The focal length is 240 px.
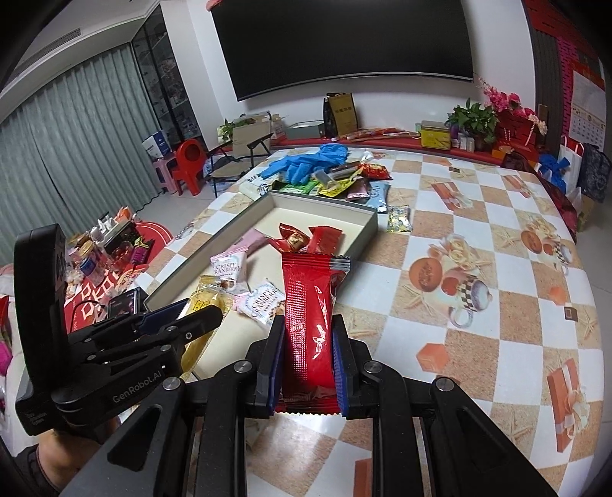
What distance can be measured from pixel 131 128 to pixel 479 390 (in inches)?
131.29

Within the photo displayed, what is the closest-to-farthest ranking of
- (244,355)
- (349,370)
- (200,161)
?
1. (349,370)
2. (244,355)
3. (200,161)

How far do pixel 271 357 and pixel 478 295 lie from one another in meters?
0.24

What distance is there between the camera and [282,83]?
139.1 centimetres

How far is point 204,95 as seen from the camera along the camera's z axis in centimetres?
177.5

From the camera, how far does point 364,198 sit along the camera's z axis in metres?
0.37

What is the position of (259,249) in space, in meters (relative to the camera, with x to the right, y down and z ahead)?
(-0.072, -0.017, 0.341)

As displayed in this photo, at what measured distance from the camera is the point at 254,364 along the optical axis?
81mm

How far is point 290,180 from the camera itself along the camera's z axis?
17.88 inches

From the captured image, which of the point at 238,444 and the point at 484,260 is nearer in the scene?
the point at 238,444

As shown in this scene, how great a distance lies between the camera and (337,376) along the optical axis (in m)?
0.08

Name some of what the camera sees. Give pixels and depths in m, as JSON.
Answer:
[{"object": "long red wrapper", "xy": [308, 321], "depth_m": 0.110}, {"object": "checked tablecloth", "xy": [497, 306], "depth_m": 0.194}, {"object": "small green-and-yellow sweet", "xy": [399, 219], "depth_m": 0.315}]

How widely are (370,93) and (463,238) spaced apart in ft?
4.93

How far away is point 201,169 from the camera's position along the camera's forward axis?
6.699 feet

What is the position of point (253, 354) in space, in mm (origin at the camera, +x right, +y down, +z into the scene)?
(-23, 37, 89)

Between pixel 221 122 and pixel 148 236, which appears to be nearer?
pixel 148 236

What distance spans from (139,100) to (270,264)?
3.17 m

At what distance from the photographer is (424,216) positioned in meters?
0.32
